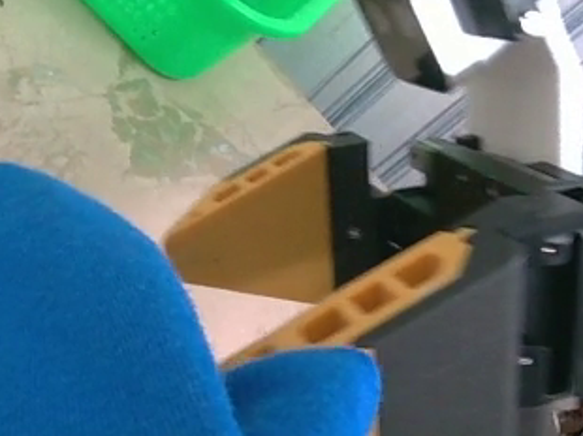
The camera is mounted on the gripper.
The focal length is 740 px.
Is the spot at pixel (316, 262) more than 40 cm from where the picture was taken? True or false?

False.

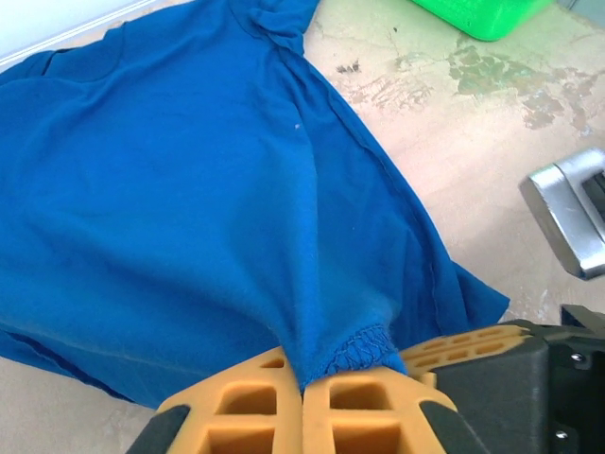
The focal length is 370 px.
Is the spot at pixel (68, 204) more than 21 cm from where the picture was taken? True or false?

True.

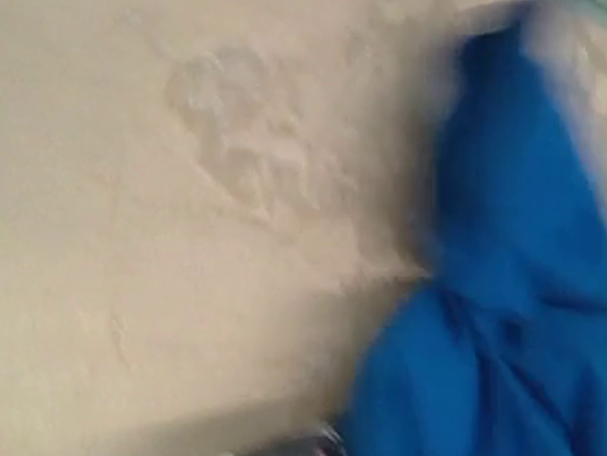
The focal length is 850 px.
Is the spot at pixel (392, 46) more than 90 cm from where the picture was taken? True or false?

False.

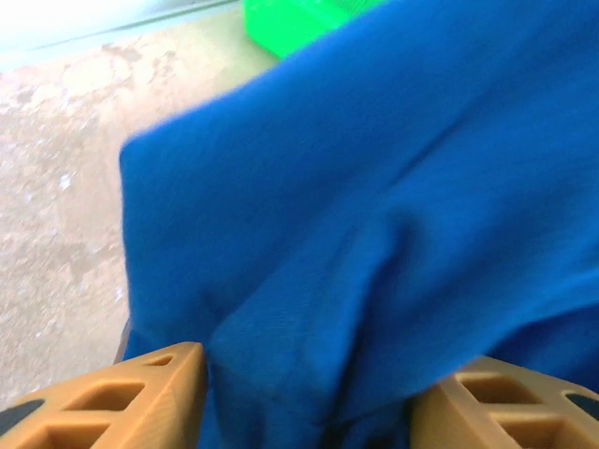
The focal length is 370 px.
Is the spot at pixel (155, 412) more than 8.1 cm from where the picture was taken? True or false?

False.

